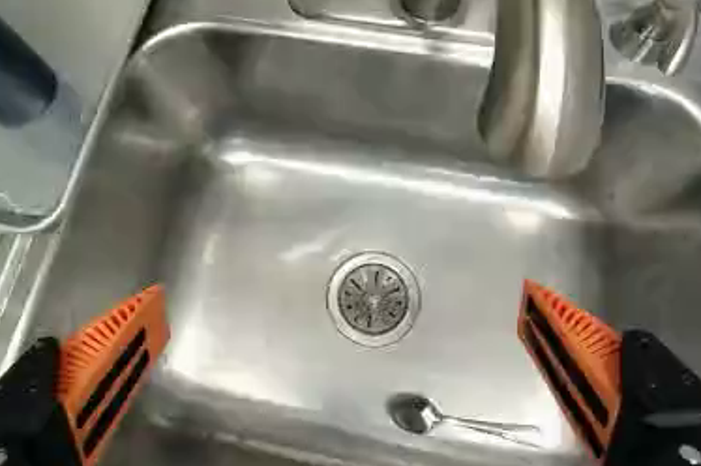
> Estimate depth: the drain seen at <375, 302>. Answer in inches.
About 21.5in
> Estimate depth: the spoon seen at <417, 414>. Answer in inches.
About 19.7in
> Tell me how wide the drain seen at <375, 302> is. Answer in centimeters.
About 11.2cm
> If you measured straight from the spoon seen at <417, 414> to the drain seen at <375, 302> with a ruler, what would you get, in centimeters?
About 13.1cm
